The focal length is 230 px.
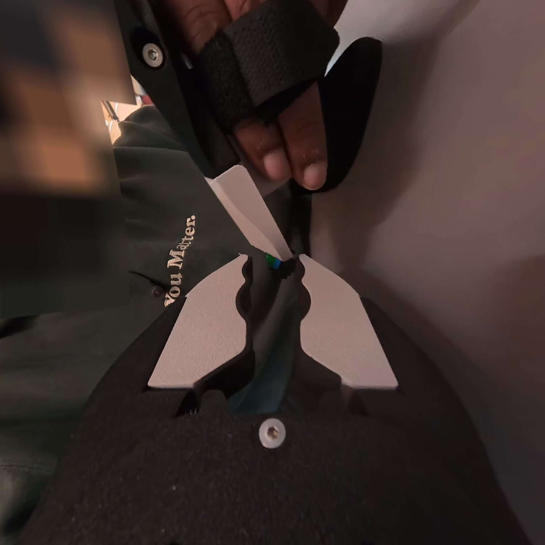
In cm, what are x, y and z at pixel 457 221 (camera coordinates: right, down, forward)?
(8.4, -2.3, 10.3)

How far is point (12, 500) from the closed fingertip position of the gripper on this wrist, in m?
0.279

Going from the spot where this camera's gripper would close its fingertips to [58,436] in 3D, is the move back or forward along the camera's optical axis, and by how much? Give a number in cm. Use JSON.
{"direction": "forward", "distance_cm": 6.1}

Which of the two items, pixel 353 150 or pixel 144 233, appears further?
pixel 144 233

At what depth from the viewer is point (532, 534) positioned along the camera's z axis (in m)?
0.068

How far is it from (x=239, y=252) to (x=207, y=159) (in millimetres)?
193

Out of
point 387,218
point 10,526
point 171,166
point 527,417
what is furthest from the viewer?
point 171,166

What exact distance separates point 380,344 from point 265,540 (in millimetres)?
55

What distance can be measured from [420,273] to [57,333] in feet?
1.016

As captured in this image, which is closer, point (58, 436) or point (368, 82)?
point (368, 82)

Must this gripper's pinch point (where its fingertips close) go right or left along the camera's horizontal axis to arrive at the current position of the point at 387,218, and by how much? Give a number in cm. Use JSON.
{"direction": "right", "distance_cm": 7.6}

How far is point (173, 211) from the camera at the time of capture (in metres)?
0.295

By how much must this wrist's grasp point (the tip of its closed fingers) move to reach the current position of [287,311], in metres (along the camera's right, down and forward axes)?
(0.016, 0.052, 0.110)

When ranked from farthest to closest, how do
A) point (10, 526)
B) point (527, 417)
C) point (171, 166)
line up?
point (171, 166)
point (10, 526)
point (527, 417)

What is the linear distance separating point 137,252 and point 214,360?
0.804 feet

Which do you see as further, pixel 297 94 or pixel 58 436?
pixel 58 436

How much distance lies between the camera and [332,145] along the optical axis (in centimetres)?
21.3

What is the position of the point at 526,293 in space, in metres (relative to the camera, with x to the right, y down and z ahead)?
(0.085, 0.007, 0.076)

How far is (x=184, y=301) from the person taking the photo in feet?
0.302

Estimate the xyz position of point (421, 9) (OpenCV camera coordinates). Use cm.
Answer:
(9.5, -16.8, 14.6)

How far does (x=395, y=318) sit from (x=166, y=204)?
0.290 m

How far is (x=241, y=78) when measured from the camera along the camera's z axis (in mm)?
71

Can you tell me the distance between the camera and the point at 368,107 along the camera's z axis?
0.615 ft

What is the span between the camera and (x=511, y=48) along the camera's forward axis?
3.59 inches

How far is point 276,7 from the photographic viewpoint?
64 millimetres

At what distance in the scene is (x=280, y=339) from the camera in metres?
0.253
